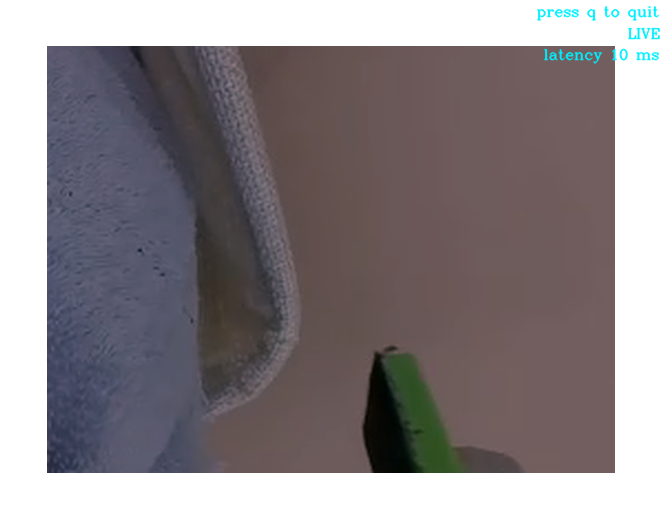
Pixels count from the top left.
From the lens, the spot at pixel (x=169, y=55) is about 0.16m away.
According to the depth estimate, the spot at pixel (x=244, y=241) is 0.18m from the camera.
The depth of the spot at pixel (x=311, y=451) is 0.42m.
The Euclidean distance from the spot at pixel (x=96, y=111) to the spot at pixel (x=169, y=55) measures 0.03m.
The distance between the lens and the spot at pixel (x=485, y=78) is 0.32m.
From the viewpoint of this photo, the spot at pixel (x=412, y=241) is 0.36m away.
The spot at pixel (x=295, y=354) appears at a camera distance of 0.37m.
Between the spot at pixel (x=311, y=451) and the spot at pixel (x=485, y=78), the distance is 0.21m.
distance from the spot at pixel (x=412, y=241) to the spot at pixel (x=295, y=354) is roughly 0.08m
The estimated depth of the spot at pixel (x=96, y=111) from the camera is 0.14m.
